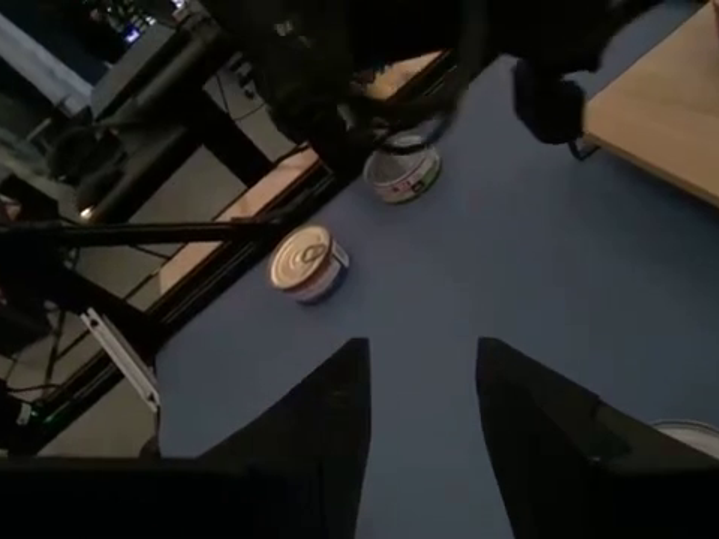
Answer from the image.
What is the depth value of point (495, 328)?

39.1 centimeters

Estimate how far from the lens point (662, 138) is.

34.9 centimeters

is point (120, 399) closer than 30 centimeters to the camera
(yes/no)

No

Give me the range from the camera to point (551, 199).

43.2 centimeters

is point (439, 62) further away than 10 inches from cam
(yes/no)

Yes

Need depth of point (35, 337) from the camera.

308.7 centimeters

